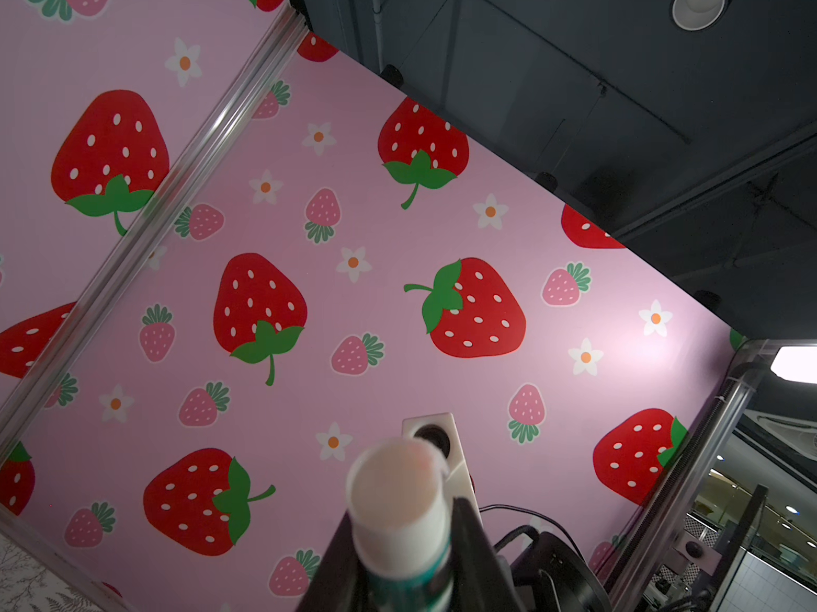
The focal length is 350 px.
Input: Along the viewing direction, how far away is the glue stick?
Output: 2.5 in.
